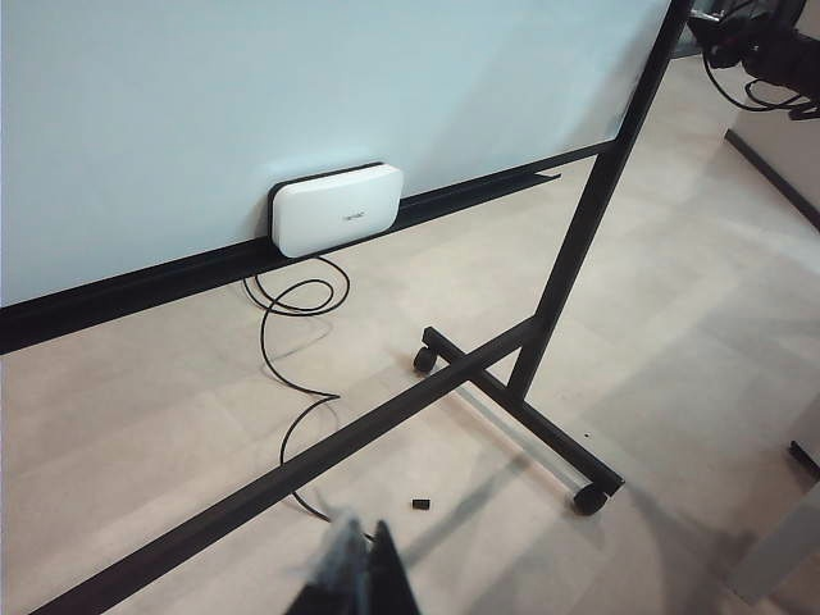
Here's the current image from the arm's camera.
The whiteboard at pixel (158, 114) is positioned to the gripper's left.
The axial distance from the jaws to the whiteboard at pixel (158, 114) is 12 in.
